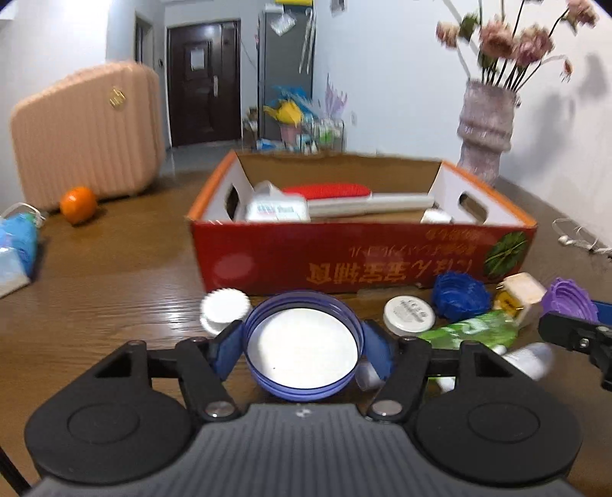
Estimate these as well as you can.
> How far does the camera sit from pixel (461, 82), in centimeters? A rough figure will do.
about 79 cm
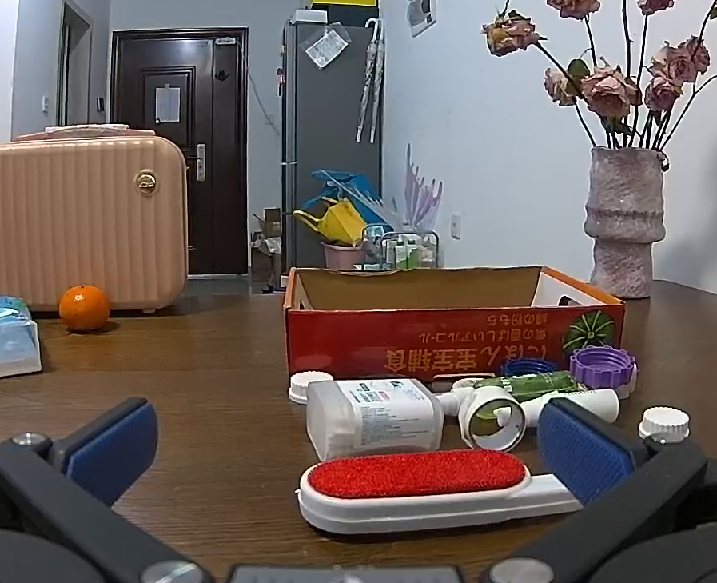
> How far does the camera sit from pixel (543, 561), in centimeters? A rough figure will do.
about 7 cm
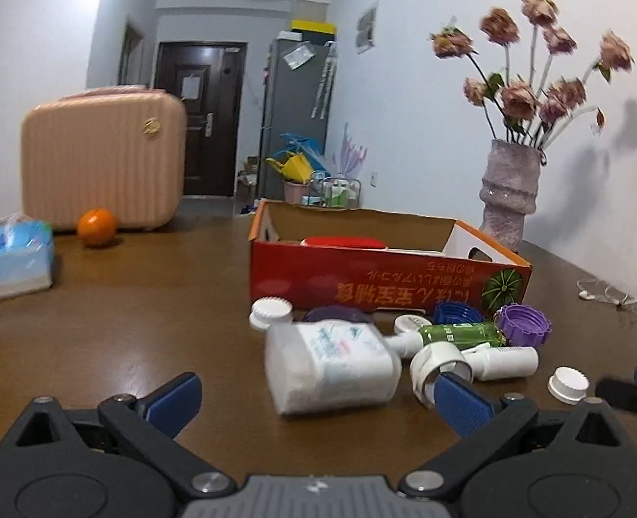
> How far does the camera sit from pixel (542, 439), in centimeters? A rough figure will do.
about 8 cm
